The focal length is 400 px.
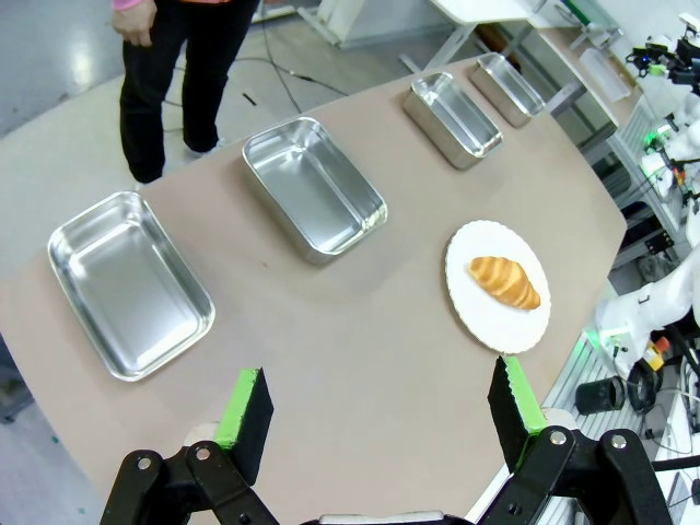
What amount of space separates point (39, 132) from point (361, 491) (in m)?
1.740

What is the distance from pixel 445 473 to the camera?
0.468 meters

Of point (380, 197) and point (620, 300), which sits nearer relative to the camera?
point (380, 197)

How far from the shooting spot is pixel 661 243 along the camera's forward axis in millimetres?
1610

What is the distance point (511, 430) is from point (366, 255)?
43.5 cm

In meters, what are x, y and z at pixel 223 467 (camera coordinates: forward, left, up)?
(0.087, 0.031, -0.049)

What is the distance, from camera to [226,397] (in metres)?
0.404

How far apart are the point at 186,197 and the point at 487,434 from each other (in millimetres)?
522

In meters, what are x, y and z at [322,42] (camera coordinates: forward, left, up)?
(1.993, 0.158, 1.279)

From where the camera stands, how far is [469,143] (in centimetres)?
71.8

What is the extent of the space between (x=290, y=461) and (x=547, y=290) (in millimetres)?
509

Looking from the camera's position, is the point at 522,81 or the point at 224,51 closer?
the point at 522,81

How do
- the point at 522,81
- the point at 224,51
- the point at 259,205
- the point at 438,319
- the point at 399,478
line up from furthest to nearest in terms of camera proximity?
1. the point at 224,51
2. the point at 522,81
3. the point at 438,319
4. the point at 259,205
5. the point at 399,478

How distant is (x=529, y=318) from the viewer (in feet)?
1.991

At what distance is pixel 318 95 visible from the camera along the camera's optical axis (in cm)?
182.9

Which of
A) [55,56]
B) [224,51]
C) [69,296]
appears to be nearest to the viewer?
[69,296]

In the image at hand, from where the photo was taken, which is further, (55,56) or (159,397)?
(55,56)

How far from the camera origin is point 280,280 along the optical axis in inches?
18.82

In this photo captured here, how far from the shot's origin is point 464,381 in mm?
529

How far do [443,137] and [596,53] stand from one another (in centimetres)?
154.3

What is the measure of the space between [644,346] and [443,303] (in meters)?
0.736

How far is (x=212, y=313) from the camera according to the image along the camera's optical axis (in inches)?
14.90

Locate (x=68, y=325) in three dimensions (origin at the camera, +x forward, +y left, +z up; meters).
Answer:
(0.358, 0.311, -0.063)
